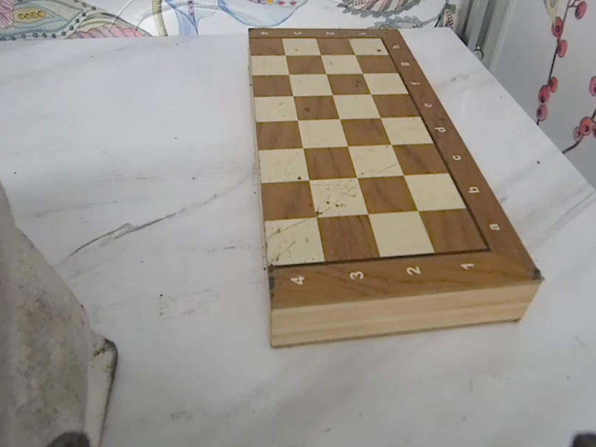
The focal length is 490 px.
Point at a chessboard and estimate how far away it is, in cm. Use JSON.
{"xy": [393, 246], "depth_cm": 22.6}
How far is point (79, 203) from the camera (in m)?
0.27
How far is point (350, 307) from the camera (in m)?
0.21
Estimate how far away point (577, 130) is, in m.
0.41
